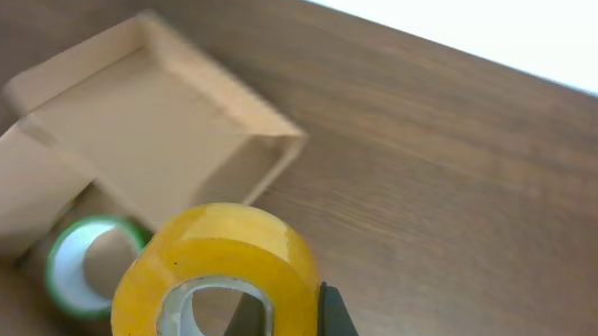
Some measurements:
depth of the yellow tape roll at [218, 250]: 8 cm
the point at [173, 29] camera depth: 44 cm
distance camera to the point at [9, 252]: 35 cm
the point at [523, 80] camera range: 44 cm
the point at [541, 276] depth value: 39 cm
